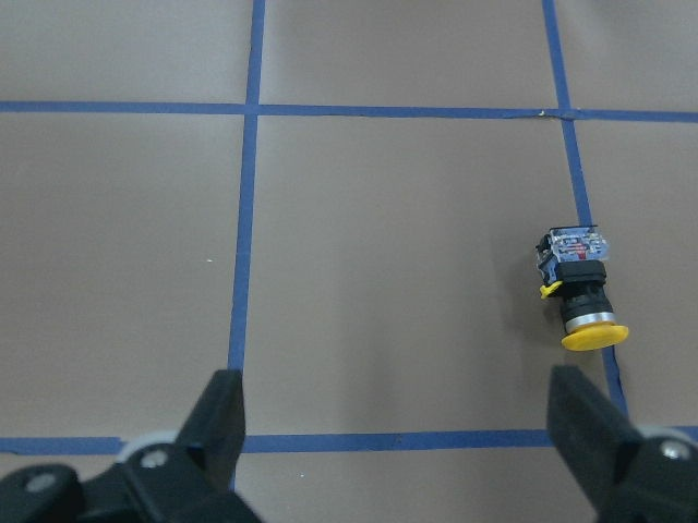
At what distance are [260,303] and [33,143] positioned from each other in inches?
8.09

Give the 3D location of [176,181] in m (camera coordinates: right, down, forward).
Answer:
(-0.128, -0.055, 0.359)

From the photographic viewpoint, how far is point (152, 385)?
309 millimetres

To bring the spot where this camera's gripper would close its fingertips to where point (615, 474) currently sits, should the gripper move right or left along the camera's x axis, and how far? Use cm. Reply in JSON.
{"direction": "right", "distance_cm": 4.3}

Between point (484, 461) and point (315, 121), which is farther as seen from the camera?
point (315, 121)

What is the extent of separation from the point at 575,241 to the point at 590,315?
0.162 ft

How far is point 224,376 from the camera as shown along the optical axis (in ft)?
0.46

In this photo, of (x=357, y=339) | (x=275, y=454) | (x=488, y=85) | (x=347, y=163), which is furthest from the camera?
(x=488, y=85)

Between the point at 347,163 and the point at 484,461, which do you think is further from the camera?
the point at 347,163

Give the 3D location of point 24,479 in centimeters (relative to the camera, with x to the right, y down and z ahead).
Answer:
(-6.0, 4.0, 9.2)

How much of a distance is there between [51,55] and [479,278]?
364 mm

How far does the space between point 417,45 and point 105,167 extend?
10.12 inches

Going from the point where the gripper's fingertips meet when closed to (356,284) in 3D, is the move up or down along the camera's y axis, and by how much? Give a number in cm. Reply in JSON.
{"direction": "up", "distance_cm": 2.2}

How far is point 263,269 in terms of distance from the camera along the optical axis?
33.9 cm

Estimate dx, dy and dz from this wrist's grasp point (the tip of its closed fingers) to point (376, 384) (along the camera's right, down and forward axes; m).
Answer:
(0.000, 0.038, 0.156)

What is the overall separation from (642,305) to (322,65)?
0.961ft

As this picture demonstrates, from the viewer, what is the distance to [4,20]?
401 millimetres

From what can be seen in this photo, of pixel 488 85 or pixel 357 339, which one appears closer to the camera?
pixel 357 339

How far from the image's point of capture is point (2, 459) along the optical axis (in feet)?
0.95

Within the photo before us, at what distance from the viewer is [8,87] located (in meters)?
0.38

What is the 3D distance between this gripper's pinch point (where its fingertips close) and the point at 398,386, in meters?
0.16

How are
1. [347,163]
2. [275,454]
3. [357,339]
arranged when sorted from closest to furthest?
[275,454] → [357,339] → [347,163]

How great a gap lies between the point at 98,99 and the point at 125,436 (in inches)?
9.61

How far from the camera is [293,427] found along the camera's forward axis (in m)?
0.30

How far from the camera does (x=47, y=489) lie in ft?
0.30

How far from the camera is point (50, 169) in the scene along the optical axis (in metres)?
0.36

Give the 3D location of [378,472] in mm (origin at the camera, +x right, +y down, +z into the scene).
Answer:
(12, 124, 298)
